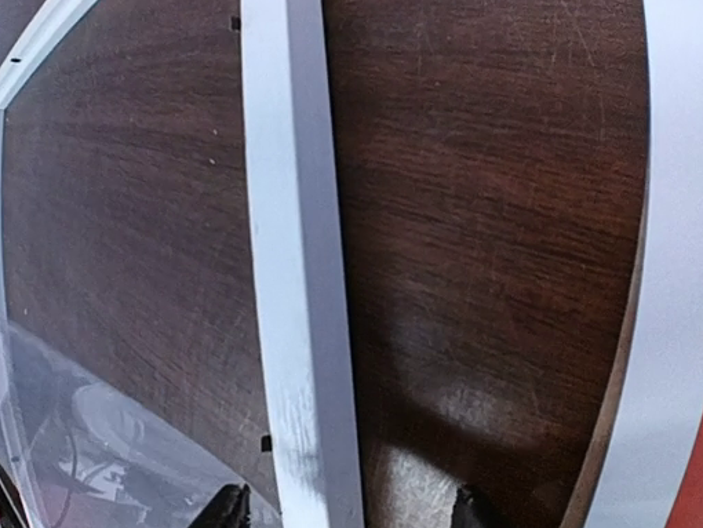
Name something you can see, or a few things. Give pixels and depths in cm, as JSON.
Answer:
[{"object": "mat", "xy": [687, 210], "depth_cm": 6.7}]

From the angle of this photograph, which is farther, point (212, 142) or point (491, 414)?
point (212, 142)

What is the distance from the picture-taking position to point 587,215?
8.0 centimetres

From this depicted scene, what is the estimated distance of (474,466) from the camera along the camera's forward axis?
0.311 ft

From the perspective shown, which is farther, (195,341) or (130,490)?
(130,490)

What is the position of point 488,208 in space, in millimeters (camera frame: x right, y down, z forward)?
(28, -11, 91)

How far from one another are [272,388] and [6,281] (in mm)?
299

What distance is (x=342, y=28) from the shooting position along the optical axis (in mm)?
107

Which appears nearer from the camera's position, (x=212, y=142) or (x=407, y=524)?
(x=407, y=524)

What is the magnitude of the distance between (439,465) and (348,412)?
0.025 meters

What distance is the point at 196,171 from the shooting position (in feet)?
0.463

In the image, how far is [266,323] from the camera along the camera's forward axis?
0.345 ft

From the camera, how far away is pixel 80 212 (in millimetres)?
194

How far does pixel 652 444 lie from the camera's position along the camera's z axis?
0.234 ft

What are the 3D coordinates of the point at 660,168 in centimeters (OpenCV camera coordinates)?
(5.5, -1.7, 6.9)

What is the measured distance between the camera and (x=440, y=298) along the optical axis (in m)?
0.098

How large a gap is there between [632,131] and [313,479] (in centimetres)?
10.0

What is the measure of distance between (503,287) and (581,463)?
40 millimetres
